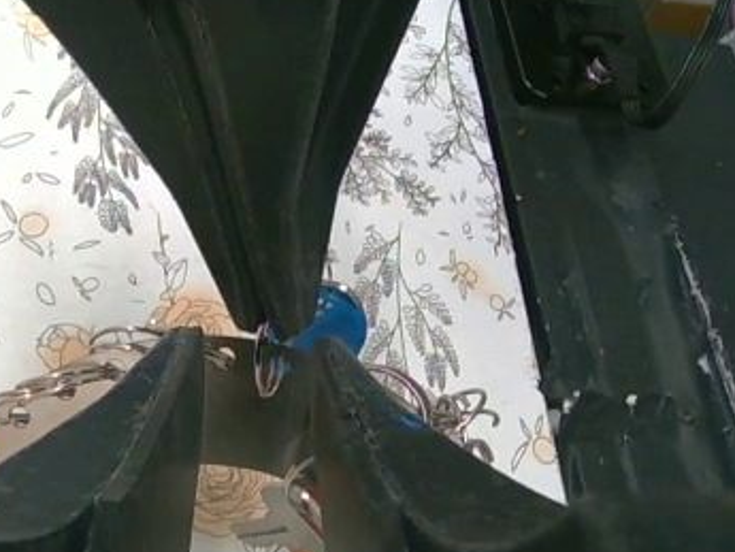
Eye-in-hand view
<question>In this picture, how far from the camera is the spot at pixel 133,175 in m? Number only.</question>
<answer>0.278</answer>
<question>In this picture, how far from the camera is the dark arm mounting rail @ 621,374 in m? Number only.</question>
<answer>0.298</answer>
<question>In this picture, how far from the camera is the blue key @ 337,318 in m? Number only.</question>
<answer>0.175</answer>
<question>In this picture, how far from the camera is the spot at pixel 358,455 in m? Number only.</question>
<answer>0.090</answer>
<question>In this picture, how far from the camera is the spot at pixel 316,190 in m? Number only.</question>
<answer>0.139</answer>
<question>In this picture, how far from the camera is the spot at pixel 165,429 in m? Number only.</question>
<answer>0.098</answer>
<question>What's the depth of the spot at pixel 633,165 in this frame in m? Number only.</question>
<answer>0.350</answer>
